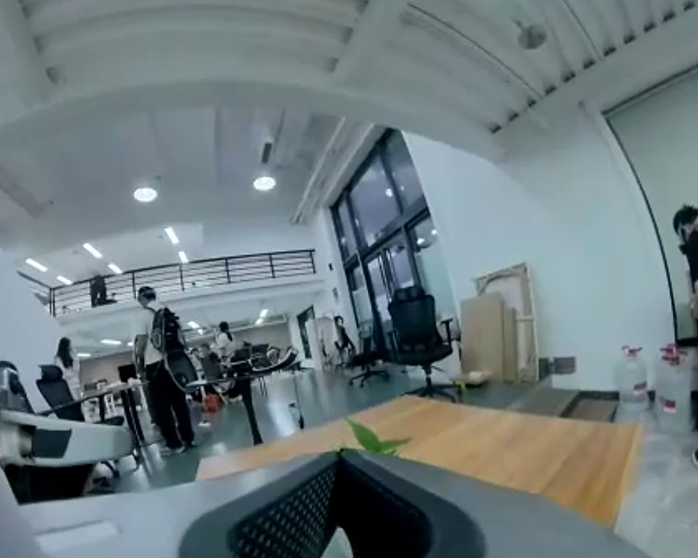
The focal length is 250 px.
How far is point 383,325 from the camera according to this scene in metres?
5.33

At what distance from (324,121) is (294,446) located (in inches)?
217.09

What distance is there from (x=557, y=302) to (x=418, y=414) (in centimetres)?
222.2

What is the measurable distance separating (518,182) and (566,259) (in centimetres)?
95.2

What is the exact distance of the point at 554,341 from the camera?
82.01 inches

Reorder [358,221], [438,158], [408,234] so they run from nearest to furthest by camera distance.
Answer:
[438,158] < [408,234] < [358,221]

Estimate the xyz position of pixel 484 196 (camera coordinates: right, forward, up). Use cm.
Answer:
(160.0, 280.7, 103.3)

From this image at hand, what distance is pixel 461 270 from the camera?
3.16 m

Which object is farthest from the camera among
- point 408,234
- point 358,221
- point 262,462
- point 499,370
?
point 358,221

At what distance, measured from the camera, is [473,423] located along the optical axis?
2.192 ft

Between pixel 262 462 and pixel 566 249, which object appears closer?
pixel 262 462

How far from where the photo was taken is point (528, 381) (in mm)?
2081

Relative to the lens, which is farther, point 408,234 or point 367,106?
point 408,234

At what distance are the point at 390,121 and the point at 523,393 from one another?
101.11 inches

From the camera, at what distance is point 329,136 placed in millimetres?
5106

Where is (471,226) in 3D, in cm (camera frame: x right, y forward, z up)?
(152.1, 300.5, 70.0)

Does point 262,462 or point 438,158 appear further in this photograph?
point 438,158

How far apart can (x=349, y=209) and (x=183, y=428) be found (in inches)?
215.38

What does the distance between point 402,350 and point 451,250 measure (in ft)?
5.24

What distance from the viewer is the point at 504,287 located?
2.58 m

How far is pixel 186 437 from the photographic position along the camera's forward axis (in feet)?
7.00

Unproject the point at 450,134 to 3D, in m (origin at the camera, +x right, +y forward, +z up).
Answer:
(0.902, 2.124, 1.336)

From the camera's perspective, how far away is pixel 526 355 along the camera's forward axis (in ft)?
7.16
